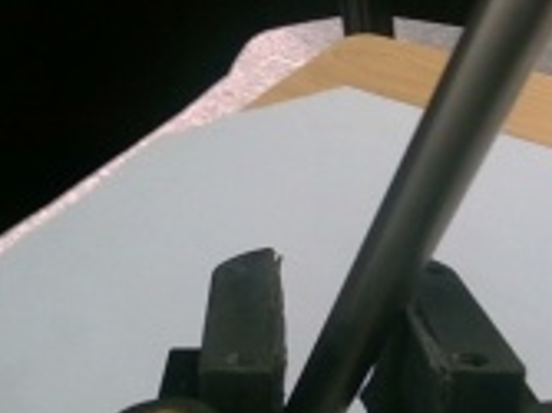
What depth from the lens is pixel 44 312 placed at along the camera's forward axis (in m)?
0.369

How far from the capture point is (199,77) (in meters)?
1.461

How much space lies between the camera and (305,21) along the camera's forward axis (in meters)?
1.569

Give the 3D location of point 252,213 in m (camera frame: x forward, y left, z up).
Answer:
(0.398, 0.013, -0.004)

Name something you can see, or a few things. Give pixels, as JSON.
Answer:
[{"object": "metal rod", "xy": [428, 153]}]

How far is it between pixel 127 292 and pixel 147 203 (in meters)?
0.073

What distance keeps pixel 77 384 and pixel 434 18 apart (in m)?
1.318

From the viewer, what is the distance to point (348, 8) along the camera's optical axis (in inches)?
60.17

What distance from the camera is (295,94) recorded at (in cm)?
53.1

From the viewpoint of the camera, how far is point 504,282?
0.324 meters

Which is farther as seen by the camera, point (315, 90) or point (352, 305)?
point (315, 90)

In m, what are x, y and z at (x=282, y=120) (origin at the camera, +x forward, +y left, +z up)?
(0.465, -0.004, 0.054)

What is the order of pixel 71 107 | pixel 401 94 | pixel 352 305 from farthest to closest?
pixel 71 107
pixel 401 94
pixel 352 305

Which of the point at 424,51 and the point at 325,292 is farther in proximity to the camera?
the point at 424,51

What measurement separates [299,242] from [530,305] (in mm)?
118

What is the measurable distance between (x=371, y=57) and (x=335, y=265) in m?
0.246

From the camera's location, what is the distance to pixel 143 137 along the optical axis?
1412mm

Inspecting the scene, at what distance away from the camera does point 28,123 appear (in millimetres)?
1233
